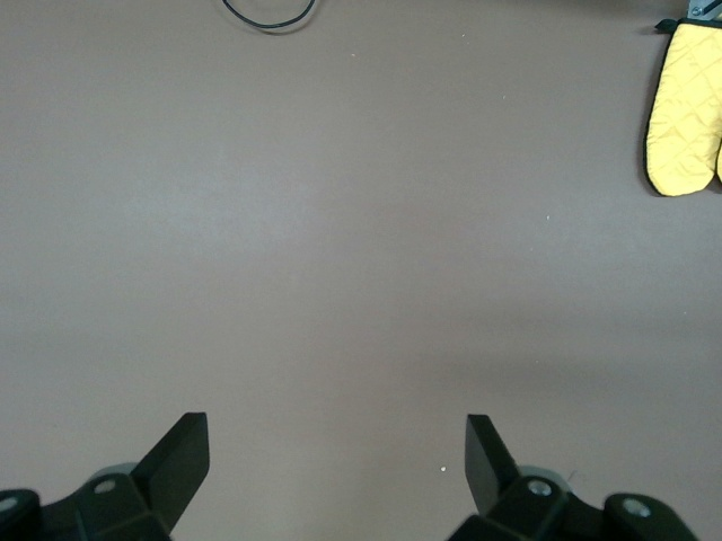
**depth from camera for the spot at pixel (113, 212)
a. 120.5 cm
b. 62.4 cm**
b.

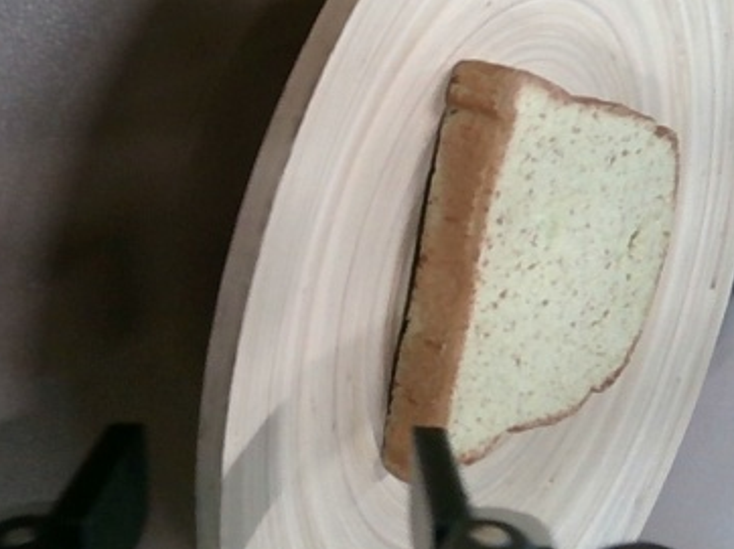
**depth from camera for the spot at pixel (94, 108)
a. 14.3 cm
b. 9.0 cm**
a.

